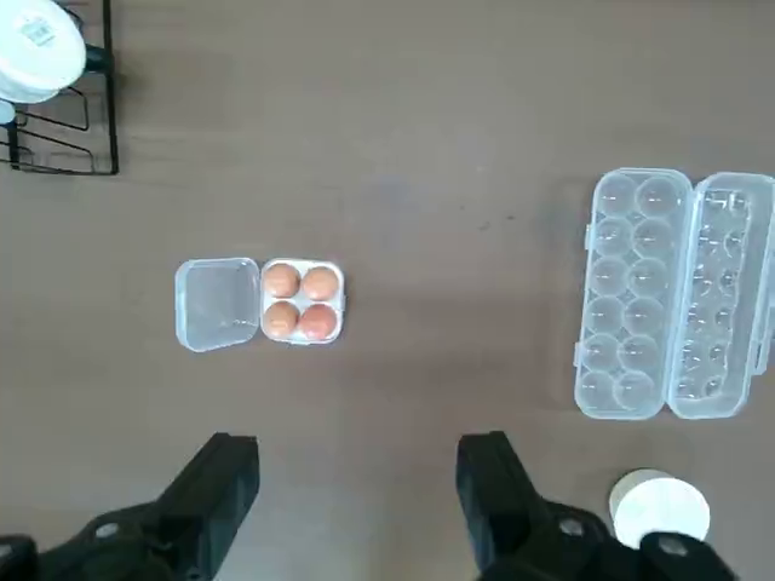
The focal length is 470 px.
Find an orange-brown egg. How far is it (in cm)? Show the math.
Location: (281, 279)
Opposite edges: (263, 280), (298, 280)
Size in pixels = 298 - 263 = 35 px
True size: about 4.0 cm
Distance from the camera = focal length * true size / size in pixels = 470 * 4.0 / 35 = 53.7 cm
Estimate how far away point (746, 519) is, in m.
0.634
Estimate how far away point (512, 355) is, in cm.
60.9
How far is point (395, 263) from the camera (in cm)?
59.6
